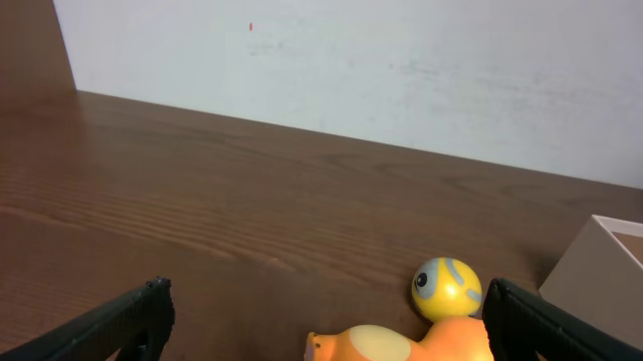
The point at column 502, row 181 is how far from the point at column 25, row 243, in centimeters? That's roughly 63.9 cm.
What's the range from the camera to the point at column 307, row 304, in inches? Around 11.6 in.
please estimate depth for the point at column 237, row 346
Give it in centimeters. 25.3 cm.
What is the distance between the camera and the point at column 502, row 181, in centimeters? About 54.8 cm from the camera.
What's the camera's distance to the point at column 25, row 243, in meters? Close to 0.311 m.
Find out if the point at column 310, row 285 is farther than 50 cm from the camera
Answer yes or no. No
